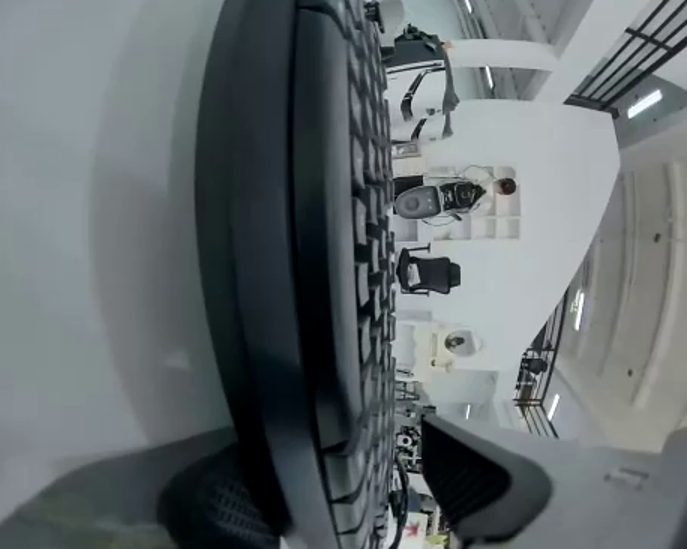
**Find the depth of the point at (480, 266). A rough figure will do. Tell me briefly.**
From where the picture was taken, the point at (480, 266) is about 270 centimeters away.

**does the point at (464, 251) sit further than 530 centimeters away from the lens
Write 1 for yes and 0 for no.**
0

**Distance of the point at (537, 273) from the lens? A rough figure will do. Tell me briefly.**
The distance from the camera to the point at (537, 273) is 243 centimeters.

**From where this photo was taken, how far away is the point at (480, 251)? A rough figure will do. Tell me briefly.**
Measured from the camera, the point at (480, 251) is 267 centimeters away.

